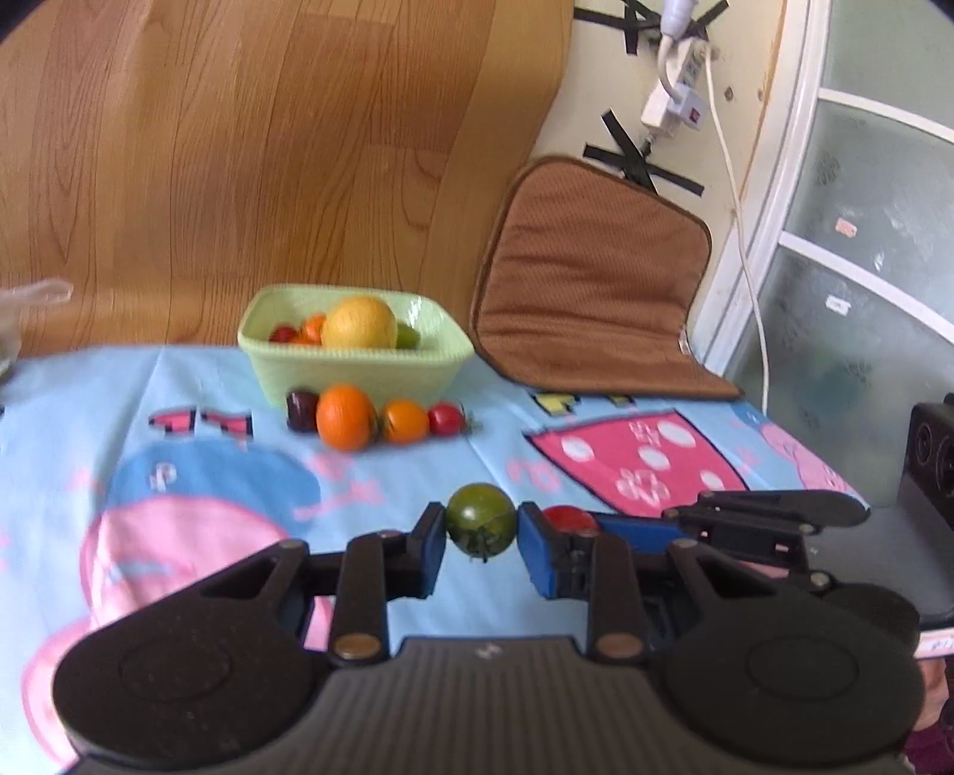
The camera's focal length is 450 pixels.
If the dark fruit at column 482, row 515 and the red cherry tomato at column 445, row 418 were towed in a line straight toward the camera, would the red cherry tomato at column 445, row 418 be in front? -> no
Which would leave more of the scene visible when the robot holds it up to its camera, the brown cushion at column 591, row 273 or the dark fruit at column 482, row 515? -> the dark fruit
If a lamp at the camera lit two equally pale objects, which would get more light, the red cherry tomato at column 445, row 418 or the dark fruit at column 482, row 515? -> the dark fruit
